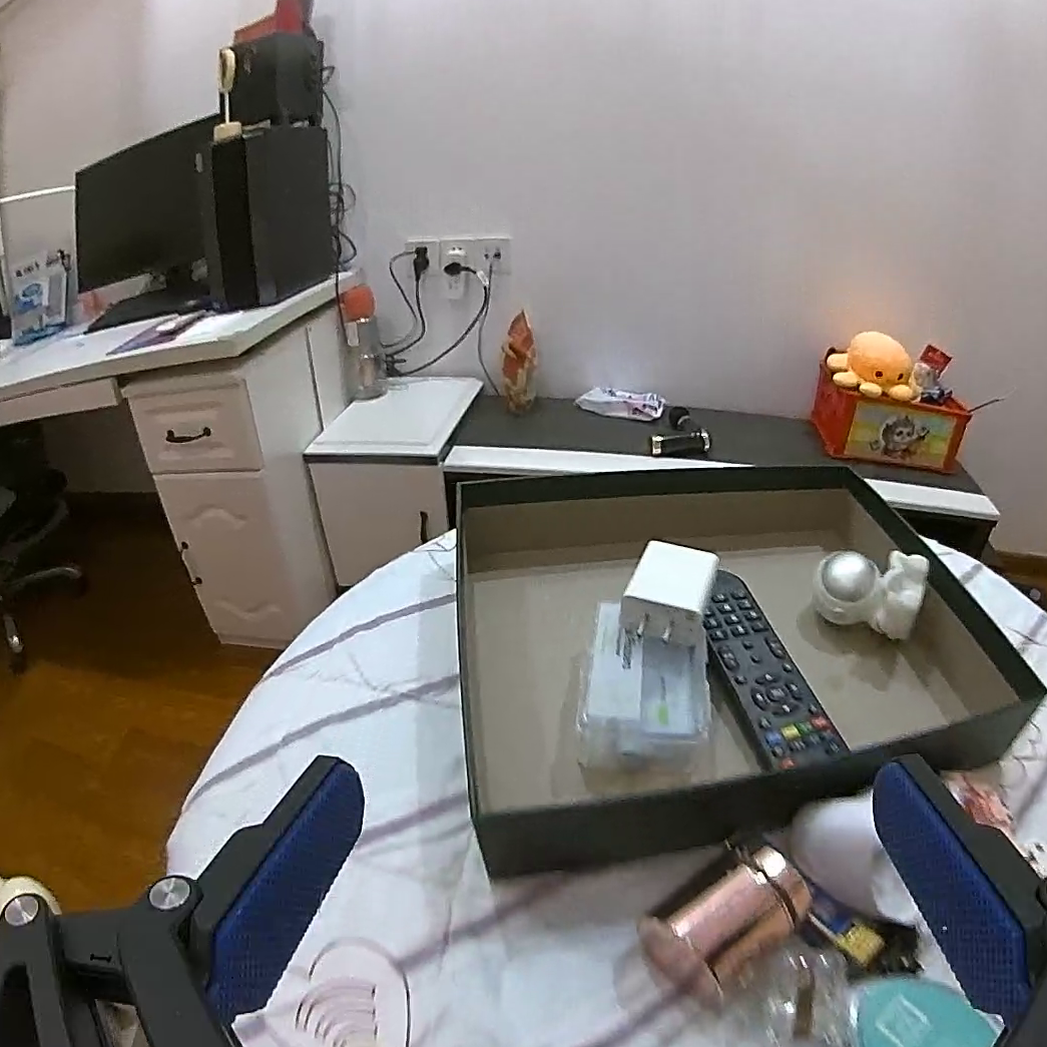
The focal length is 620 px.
Q1. If the image is read out row by row starting from the top, is the white charger block at (668, 589) reached after the copper cup at (740, 906)?
A1. no

Q2. Assuming they are the same real size, which would fill more of this camera's frame, the copper cup at (740, 906) or the white charger block at (668, 589)?
A2. the copper cup

Q3. Adding atmospheric haze in post, where far objects fade toward gray, which of the copper cup at (740, 906) or the white charger block at (668, 589) would keep more of its original color?
A3. the copper cup

Q4. Is the left half of the image free of the copper cup at (740, 906)?
A4. yes

